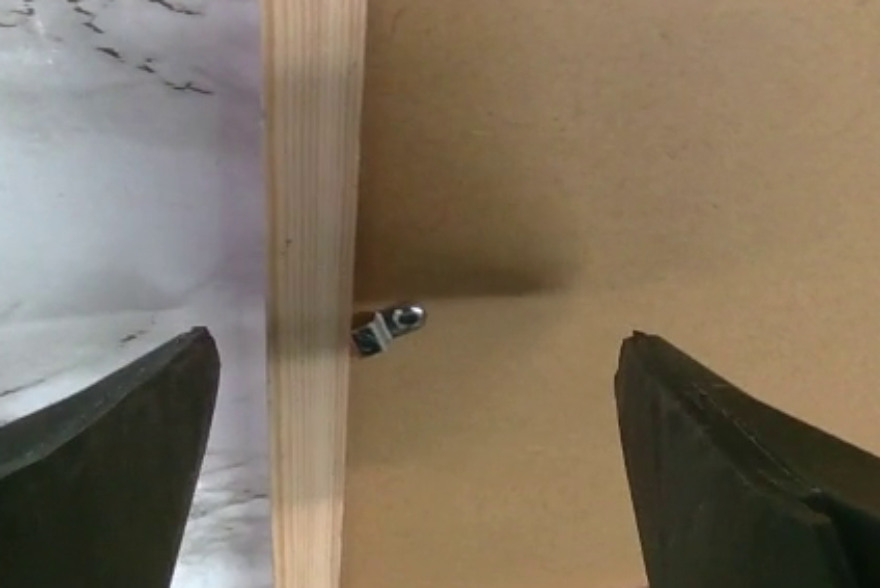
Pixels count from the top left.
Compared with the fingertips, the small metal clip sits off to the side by 0.01 metres left.
